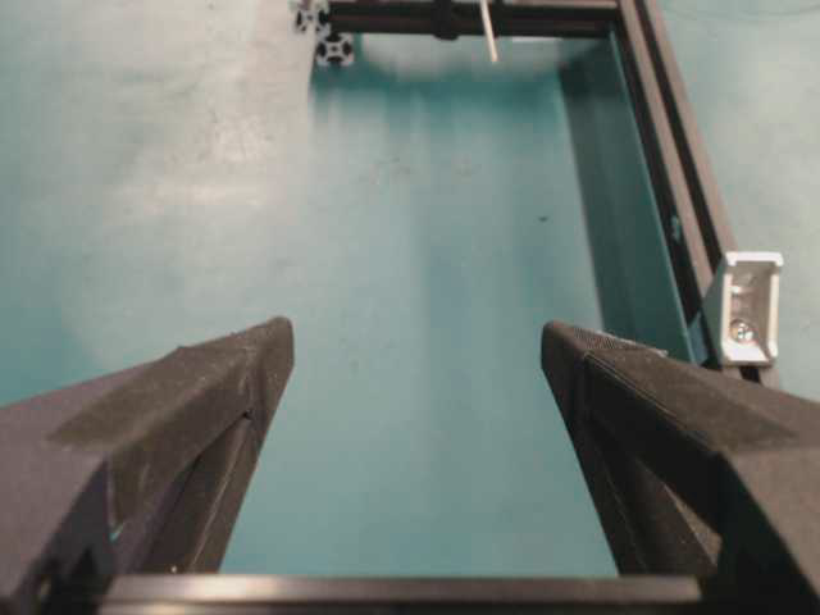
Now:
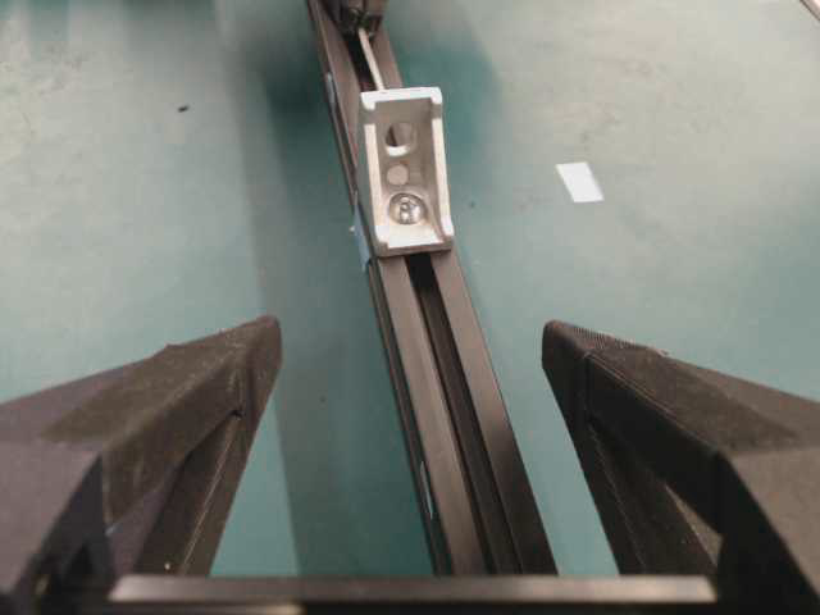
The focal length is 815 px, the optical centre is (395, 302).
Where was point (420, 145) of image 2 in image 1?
[758, 289]
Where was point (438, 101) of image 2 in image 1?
[780, 264]
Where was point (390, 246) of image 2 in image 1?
[730, 359]
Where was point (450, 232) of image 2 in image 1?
[774, 354]
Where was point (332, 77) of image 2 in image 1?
[679, 220]
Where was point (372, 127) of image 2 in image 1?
[729, 276]
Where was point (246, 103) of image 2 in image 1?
[590, 218]
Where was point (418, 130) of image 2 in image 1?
[758, 279]
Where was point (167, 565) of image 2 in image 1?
on the gripper
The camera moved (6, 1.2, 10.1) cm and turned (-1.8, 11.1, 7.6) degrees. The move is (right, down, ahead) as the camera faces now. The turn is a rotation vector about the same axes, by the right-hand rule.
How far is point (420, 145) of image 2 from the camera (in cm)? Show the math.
Match in image 1: (758, 289)
Lens distortion: small
Without the rotation = (758, 289) rotated by (1.8, -11.1, -7.6) degrees = (577, 230)
Disparity in x = 577 − 420 = 157 px
Pixels from centre = 577 − 395 = 182 px
Depth = (focal length × move right − pixels from centre × move ahead) / disparity = (815 × 6 − 182 × 10.1) / 157 = (4890 − 1838.2) / 157 = 3051.8 / 157 = 19.4 cm
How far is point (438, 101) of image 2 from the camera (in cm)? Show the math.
Match in image 1: (780, 264)
Lens distortion: small
Without the rotation = (780, 264) rotated by (1.8, -11.1, -7.6) degrees = (593, 204)
Disparity in x = 593 − 438 = 155 px
Pixels from centre = 593 − 395 = 198 px
Depth = (focal length × move right − pixels from centre × move ahead) / disparity = (815 × 6 − 198 × 10.1) / 155 = (4890 − 1999.8) / 155 = 2890.2 / 155 = 18.6 cm
